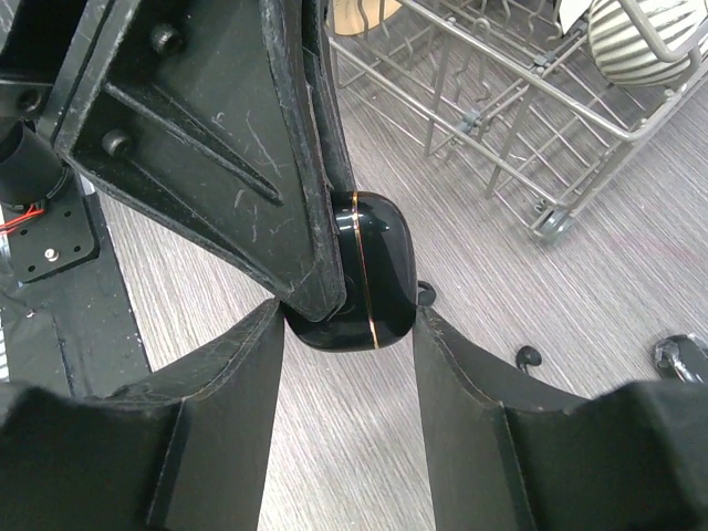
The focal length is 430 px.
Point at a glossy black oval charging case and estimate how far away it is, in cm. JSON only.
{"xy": [377, 314], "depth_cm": 13.2}
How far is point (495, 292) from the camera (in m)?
0.35
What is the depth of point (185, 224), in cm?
11.1
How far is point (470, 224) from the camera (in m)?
0.38
